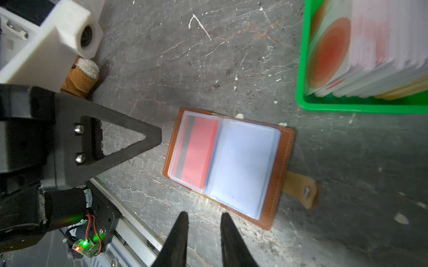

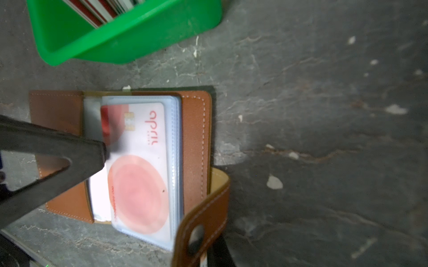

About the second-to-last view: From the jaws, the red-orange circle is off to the right as seen in the photo.
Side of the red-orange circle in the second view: left.
